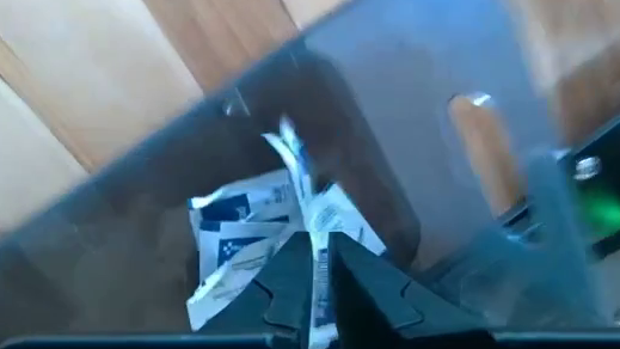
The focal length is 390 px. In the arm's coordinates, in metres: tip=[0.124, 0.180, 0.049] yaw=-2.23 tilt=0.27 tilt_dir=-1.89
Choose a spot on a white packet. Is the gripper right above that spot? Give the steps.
White packet: pixel (225, 237)
Where the gripper would land: (279, 190)
Error right in the picture: about -0.024 m
Error up in the picture: about -0.017 m
Picture right, in the arm's axes = (cos(yaw), sin(yaw)) = (cos(-2.23), sin(-2.23)) = (-0.612, -0.790)
Picture up, in the arm's axes = (-sin(yaw), cos(yaw)) = (0.790, -0.612)
Move = error right * picture right + error up * picture up = -0.024 * (-0.612, -0.790) + (-0.017) * (0.790, -0.612) = (0.001, 0.029) m
New position = tip + move = (0.124, 0.180) + (0.001, 0.029) = (0.125, 0.209) m
Length of the move = sqrt(0.001^2 + 0.029^2) = 0.029 m
Lined up (within 0.02 m)? 0.029 >= 0.02, so no
